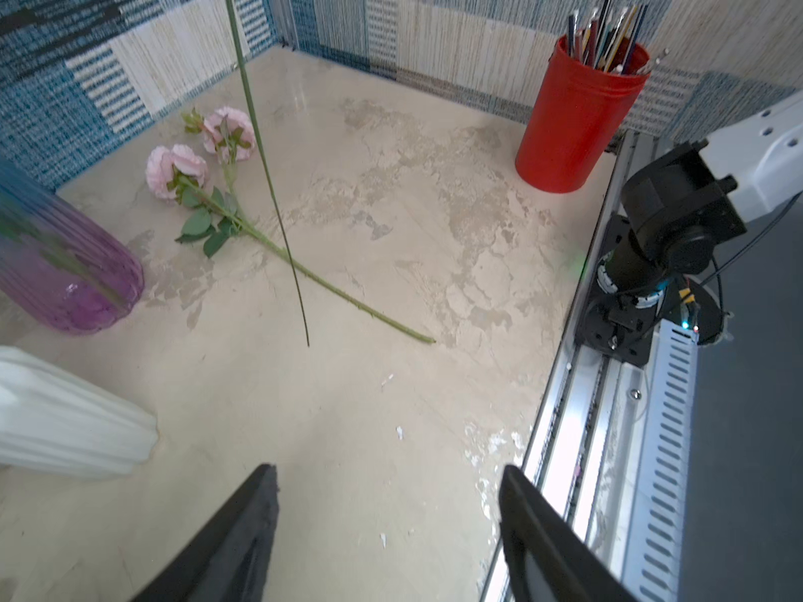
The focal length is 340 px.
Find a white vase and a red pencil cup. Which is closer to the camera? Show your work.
White vase: at (10, 410), depth ≈ 19.6 cm
Red pencil cup: at (585, 99), depth ≈ 38.8 cm
Comparison: 19.6 < 38.8
Closer: white vase
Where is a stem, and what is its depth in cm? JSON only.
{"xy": [237, 220], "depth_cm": 44.7}
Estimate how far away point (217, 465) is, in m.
0.310
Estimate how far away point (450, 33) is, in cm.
60.2
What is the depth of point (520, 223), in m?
0.466
